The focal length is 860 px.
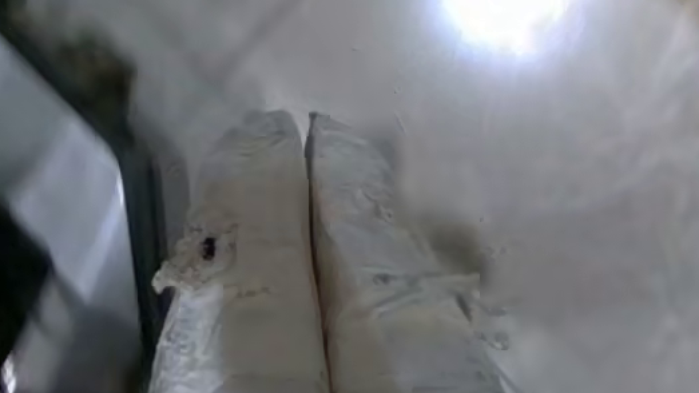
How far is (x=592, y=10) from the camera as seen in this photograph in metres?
0.719

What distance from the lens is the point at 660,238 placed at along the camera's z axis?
2.435ft

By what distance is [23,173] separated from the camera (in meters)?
0.569

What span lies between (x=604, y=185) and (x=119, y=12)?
44.5 centimetres

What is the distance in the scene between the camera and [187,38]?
76.7cm

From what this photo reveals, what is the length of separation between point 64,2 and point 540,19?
0.420m

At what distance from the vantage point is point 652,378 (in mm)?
763

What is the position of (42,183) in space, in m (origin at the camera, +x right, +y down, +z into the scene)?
(-0.211, -0.008, 0.573)

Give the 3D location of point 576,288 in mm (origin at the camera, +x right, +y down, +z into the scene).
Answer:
(187, 77, 758)

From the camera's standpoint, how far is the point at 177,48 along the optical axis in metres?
0.770

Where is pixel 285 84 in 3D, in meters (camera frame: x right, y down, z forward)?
(-0.058, -0.098, 0.761)

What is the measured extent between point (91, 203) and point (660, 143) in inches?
17.73

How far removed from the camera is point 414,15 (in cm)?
73.8

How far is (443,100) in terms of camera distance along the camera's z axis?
0.746 m

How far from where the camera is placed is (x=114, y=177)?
58.2 centimetres

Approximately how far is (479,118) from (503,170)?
4.8 cm

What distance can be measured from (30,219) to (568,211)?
1.424ft

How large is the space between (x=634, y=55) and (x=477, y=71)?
0.392 feet
